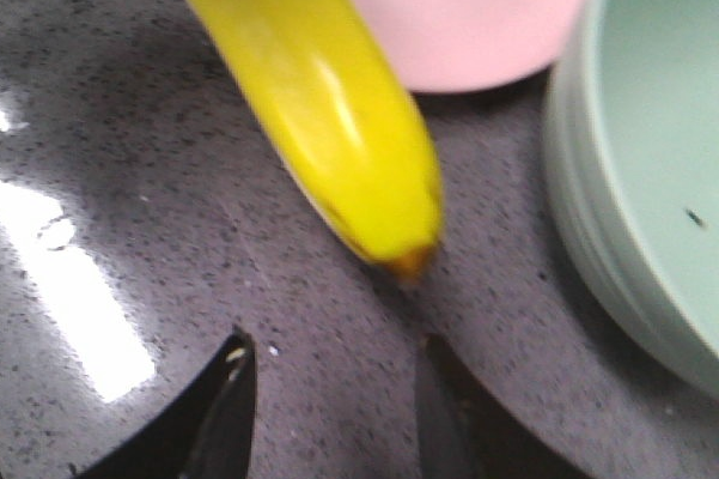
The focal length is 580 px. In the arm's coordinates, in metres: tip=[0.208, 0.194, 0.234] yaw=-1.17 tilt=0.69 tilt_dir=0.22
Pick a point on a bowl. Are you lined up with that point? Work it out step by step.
Bowl: pixel (647, 157)
Where the gripper would land, going straight down: (300, 391)
Gap right in the picture ≈ 0.156 m
Gap up in the picture ≈ 0.097 m
Picture right, in the arm's axes = (cos(yaw), sin(yaw)) = (cos(-1.17), sin(-1.17)) = (0.390, -0.921)
Picture up, in the arm's axes = (-sin(yaw), cos(yaw)) = (0.921, 0.390)
Move = gap right · picture right + gap up · picture up = 0.156 · (0.390, -0.921) + 0.097 · (0.921, 0.390) = (0.150, -0.106) m
Target = tip + move = (0.208, 0.194) + (0.150, -0.106) = (0.358, 0.088) m
Length of the move = √(0.150² + (-0.106)²) = 0.184 m
Lined up (within 0.02 m)? 0.184 ≥ 0.02, so no
